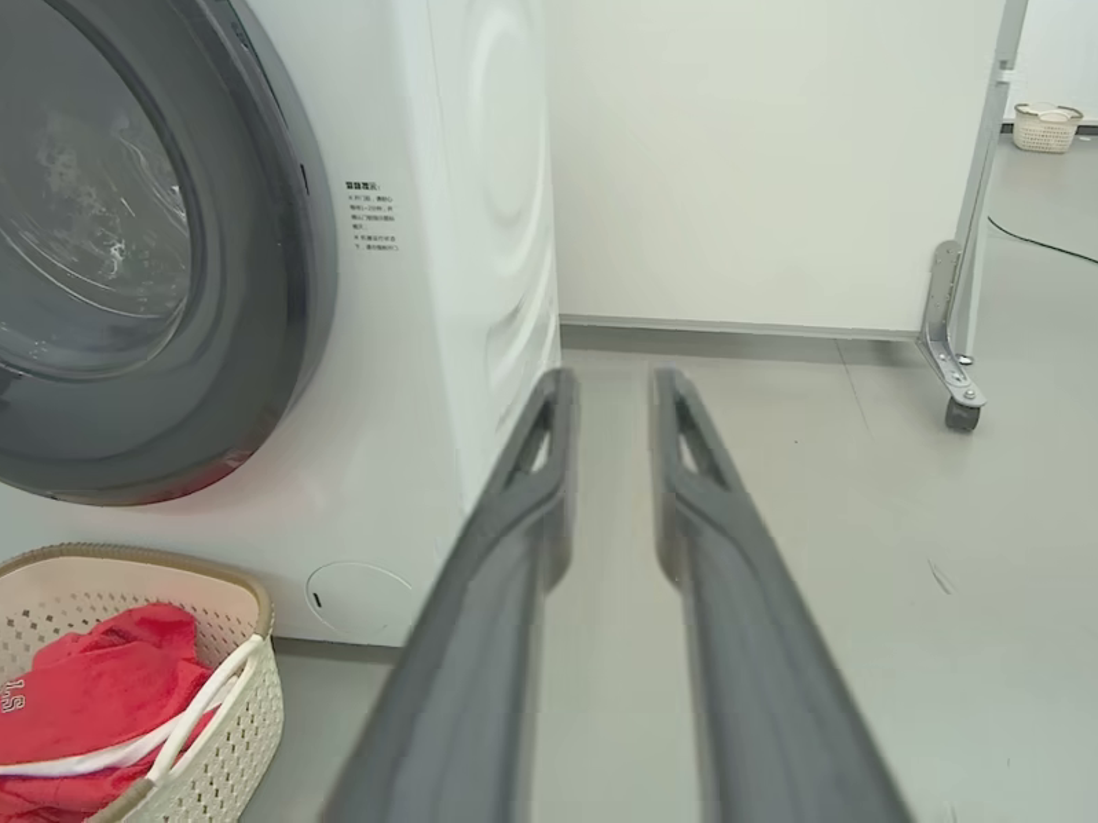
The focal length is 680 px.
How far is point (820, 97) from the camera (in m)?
0.915
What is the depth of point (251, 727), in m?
0.501
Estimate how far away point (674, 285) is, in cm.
108.0
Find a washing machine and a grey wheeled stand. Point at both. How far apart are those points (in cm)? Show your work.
Washing machine: at (131, 171), depth ≈ 46.7 cm
Grey wheeled stand: at (945, 267), depth ≈ 98.6 cm
Gap in the image plane ≈ 84.0 cm
Depth gap = 98.6 - 46.7 = 51.9 cm
Total distance = √(gap in the image plane² + depth gap²) = √(84.0² + 51.9²) = 98.7 cm
